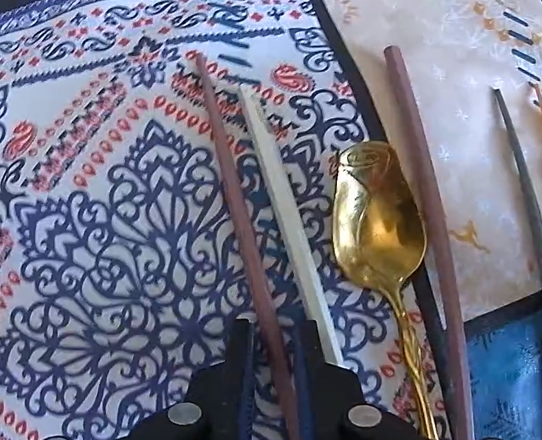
How far does the camera sit from the white chopstick seen at 288,212? Answer: 136 mm
How far does the camera sit from the brown chopstick seen at 240,212? Answer: 138 mm
How far does the camera sit from the spot at 33,170? Answer: 134 mm
How far does the camera sit from the gold spoon seen at 381,226? Answer: 128 mm
How far does the camera sit from the patterned mat seen at 82,226? Answer: 132 mm
How far does the camera sit from the spot at 80,73? Answer: 150 mm
